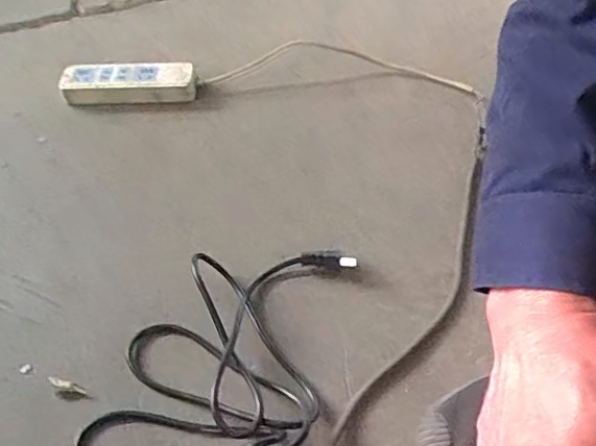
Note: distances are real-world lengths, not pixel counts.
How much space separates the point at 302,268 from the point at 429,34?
45.1 centimetres

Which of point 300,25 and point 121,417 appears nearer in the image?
point 121,417

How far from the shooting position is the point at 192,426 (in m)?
0.546

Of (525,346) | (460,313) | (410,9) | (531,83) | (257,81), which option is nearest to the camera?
(525,346)

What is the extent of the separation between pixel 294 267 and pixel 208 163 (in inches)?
7.57

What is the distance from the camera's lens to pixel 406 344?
58.7 centimetres

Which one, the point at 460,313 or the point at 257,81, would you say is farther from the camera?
the point at 257,81

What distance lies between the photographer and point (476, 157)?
2.446ft

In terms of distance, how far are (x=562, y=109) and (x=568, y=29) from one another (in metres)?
0.041

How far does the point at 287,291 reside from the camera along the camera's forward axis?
63.7 cm

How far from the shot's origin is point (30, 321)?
0.628m

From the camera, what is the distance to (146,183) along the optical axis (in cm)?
73.8

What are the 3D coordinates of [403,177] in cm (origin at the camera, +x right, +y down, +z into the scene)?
(12.7, -5.5, 73.7)

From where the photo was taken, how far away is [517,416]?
0.281 m

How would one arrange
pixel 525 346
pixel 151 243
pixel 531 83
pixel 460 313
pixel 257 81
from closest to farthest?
pixel 525 346 < pixel 531 83 < pixel 460 313 < pixel 151 243 < pixel 257 81

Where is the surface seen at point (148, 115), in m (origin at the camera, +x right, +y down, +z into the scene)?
(-0.201, -0.146, 0.825)

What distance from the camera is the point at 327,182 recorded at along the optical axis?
73.3cm

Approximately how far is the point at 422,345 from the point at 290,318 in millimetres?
132

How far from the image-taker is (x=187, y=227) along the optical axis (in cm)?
68.4

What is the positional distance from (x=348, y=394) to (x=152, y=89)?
1.642 feet

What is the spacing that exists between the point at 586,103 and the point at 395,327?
0.344 meters

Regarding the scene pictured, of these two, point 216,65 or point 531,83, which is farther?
point 216,65

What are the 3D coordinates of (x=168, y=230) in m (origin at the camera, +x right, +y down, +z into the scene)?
(-0.145, 0.009, 0.686)
